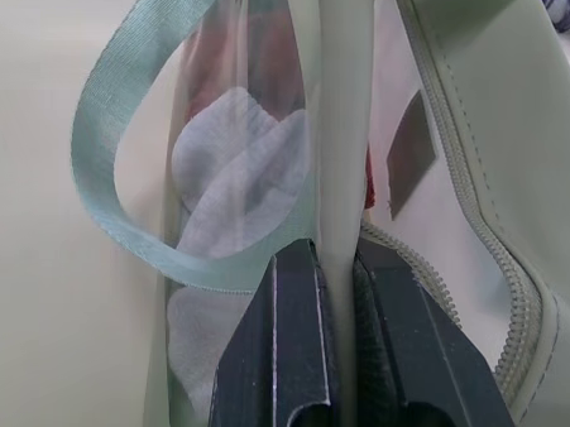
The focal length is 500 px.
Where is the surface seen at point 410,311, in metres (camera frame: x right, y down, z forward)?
(0.017, 0.013, 0.068)

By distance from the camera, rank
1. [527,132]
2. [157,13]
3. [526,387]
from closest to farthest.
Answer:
[526,387] < [527,132] < [157,13]

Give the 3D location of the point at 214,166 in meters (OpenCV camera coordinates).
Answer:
(-0.027, -0.018, 0.190)

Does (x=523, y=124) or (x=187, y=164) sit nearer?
(x=523, y=124)

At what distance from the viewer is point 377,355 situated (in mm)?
65

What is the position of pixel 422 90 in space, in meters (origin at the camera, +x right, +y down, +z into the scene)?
(0.035, -0.031, 0.127)

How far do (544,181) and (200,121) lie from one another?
12.9cm

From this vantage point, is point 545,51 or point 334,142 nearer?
point 334,142

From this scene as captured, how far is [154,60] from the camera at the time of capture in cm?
16.3

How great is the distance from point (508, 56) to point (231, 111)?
0.102 meters

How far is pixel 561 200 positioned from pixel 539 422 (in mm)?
46

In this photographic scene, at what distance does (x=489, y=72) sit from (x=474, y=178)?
3.0 cm

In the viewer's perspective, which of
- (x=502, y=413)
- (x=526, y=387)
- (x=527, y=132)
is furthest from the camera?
(x=527, y=132)

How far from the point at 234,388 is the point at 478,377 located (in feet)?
0.099

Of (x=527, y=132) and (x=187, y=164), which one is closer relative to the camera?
(x=527, y=132)

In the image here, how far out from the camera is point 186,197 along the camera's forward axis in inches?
8.02

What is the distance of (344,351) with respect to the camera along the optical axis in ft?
0.245

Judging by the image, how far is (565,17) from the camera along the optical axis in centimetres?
49.1

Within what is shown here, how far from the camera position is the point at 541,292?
8.9cm

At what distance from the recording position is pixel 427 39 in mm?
124

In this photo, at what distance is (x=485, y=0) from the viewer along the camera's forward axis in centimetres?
12.9

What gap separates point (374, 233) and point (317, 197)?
1.3cm

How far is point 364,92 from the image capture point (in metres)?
0.092
